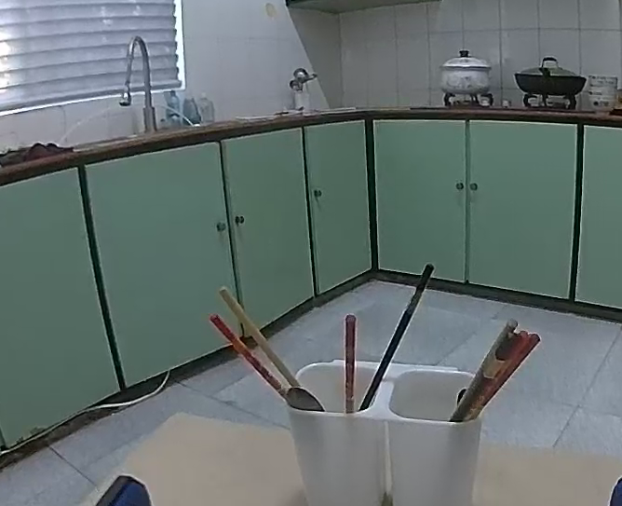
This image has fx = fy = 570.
Give the range difference of the point at (152, 61) relative to the point at (40, 439).
74 cm
Can you measure the point at (493, 6) to the point at (152, 61)?
161 cm
Depth reading at the point at (333, 266)?
243 cm
How much farther from the viewer is the point at (493, 6) than the point at (55, 172)?
109 cm
How far away from the viewer does the point at (447, 278) sit?
246 cm
Estimate depth: the point at (344, 158).
243 cm
